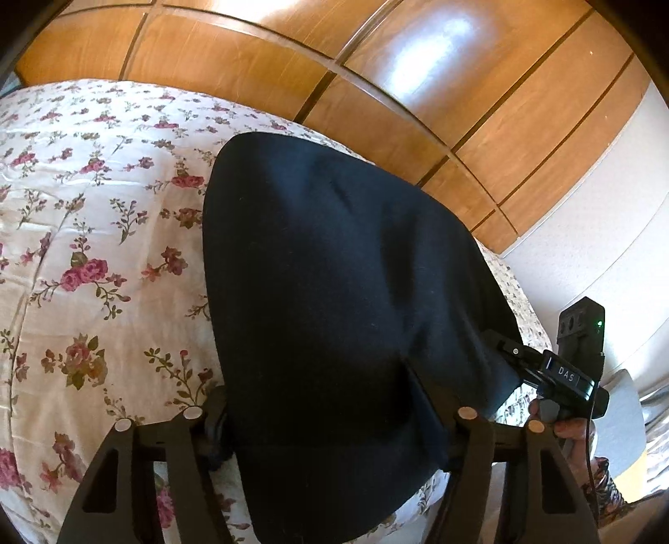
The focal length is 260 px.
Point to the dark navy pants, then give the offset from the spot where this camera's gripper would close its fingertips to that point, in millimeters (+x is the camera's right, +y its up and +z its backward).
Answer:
(334, 272), offset (3, 44, -3)

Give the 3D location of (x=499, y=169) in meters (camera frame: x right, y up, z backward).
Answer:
(0.549, 0.394, -0.632)

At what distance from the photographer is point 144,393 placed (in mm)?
84

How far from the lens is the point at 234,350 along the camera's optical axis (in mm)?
97

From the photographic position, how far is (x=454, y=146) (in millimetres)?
552

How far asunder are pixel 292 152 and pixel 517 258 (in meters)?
1.27

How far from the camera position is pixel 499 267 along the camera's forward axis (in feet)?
2.77

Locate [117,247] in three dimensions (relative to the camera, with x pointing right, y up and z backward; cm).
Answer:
(-12.6, 2.6, -11.3)

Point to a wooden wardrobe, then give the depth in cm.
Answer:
(376, 75), 37.8 cm

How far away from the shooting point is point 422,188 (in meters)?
0.66

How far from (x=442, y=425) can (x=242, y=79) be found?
542 millimetres

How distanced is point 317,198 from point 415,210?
0.10 m

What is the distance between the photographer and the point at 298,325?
10.7 cm

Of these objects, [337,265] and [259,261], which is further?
[337,265]

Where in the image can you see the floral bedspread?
[92,234]

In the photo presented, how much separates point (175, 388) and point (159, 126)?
0.28m

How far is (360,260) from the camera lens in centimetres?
14.9

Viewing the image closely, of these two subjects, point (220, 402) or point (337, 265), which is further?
point (337, 265)

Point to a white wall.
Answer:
(586, 234)

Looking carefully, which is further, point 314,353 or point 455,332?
point 455,332

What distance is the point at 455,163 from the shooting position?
603 millimetres
